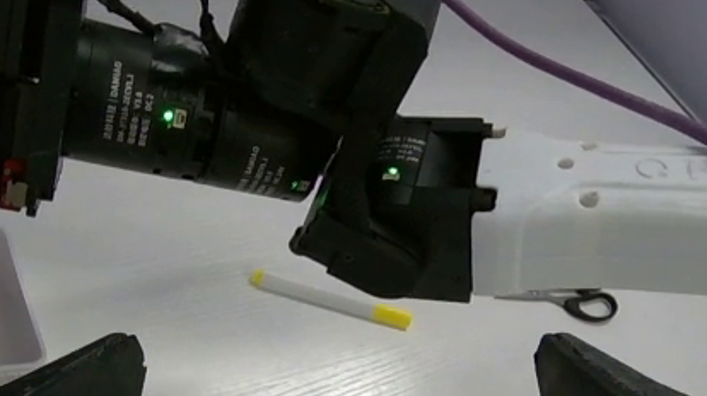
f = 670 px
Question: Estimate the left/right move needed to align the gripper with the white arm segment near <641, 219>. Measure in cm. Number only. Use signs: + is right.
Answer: 11.3

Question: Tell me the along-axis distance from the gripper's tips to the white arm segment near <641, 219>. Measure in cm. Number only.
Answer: 9.6

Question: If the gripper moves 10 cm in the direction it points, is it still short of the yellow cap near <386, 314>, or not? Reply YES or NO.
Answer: YES

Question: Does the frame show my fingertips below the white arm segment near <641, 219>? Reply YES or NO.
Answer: YES

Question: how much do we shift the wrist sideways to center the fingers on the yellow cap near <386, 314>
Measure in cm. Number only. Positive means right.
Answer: 2.4

